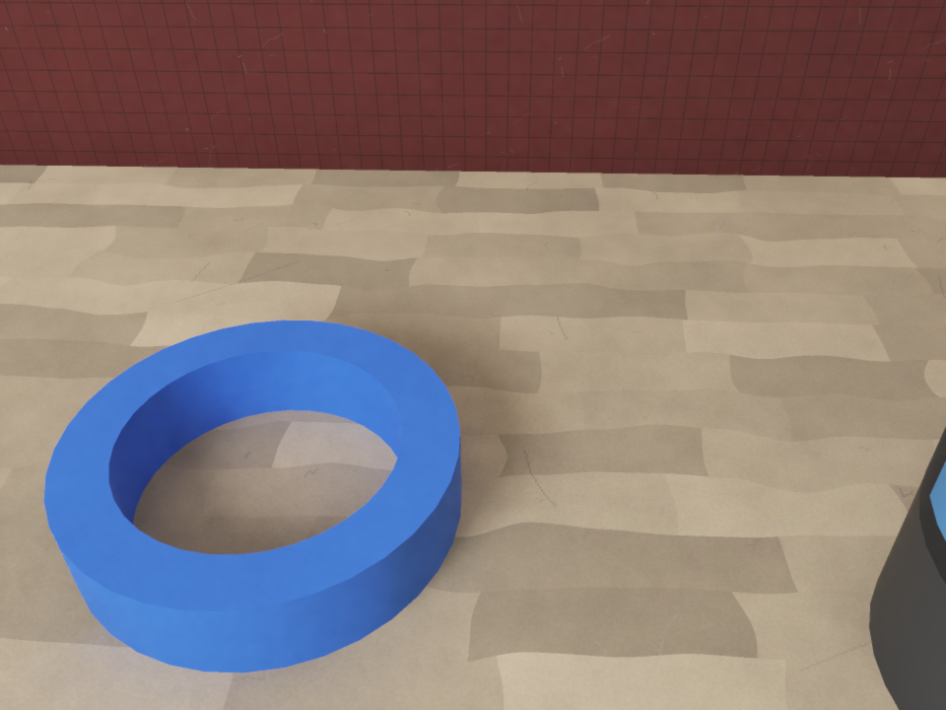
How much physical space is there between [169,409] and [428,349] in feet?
0.288

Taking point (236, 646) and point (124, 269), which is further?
point (124, 269)

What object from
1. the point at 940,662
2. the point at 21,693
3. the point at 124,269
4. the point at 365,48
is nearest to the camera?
the point at 940,662

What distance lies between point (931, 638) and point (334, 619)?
129 millimetres

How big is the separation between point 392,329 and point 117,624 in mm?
137

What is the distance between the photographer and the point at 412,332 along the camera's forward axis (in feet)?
1.010

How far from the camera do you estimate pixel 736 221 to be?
366mm

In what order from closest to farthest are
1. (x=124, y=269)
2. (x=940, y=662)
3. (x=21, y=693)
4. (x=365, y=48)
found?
(x=940, y=662), (x=21, y=693), (x=124, y=269), (x=365, y=48)

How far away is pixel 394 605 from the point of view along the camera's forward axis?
0.215 metres

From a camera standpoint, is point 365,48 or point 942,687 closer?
point 942,687

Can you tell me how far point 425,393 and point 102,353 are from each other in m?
0.126

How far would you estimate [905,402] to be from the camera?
0.908 feet

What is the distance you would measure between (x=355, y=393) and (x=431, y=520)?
6.3cm

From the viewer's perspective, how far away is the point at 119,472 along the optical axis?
23.4cm

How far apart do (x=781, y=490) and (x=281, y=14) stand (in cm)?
52.0

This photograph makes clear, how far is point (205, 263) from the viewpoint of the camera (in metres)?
0.344

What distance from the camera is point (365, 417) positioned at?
10.54 inches

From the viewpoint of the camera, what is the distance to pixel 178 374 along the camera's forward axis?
254 mm

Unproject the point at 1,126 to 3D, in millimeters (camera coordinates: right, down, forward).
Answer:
(-371, -179, 691)

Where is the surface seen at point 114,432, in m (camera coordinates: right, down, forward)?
(-0.096, 0.021, 0.235)

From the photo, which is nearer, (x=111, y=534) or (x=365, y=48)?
(x=111, y=534)

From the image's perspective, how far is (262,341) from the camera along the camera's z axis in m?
0.265

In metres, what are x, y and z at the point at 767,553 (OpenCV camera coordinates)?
(0.078, 0.052, 0.231)
